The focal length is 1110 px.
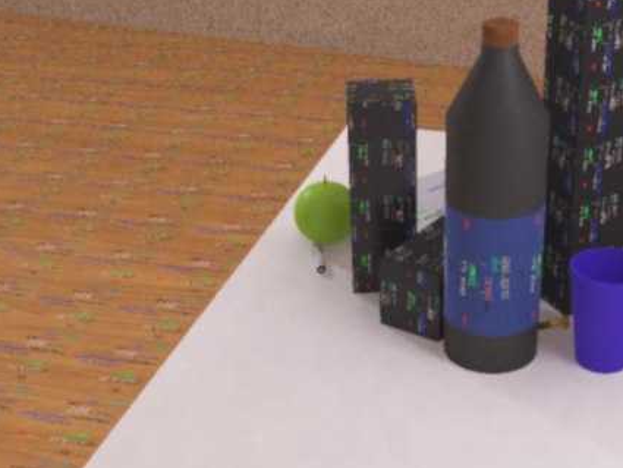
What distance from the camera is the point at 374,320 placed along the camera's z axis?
1086 mm

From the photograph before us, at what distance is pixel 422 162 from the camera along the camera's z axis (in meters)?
1.441

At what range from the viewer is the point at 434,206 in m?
1.317

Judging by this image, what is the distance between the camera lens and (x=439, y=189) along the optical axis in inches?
53.50

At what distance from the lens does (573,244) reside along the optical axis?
3.407ft

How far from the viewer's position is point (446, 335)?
3.320 ft

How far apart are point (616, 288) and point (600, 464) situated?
0.508ft

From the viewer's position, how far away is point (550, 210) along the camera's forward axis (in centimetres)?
105.6

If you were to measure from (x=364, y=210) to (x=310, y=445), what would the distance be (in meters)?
0.274

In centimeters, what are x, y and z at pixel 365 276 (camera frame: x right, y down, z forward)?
(5.5, 4.3, 112.7)

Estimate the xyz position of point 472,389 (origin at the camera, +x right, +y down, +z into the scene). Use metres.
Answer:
(0.143, 0.138, 0.970)

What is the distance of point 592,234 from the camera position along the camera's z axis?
1.044 m

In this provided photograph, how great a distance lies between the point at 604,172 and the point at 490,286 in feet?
0.564
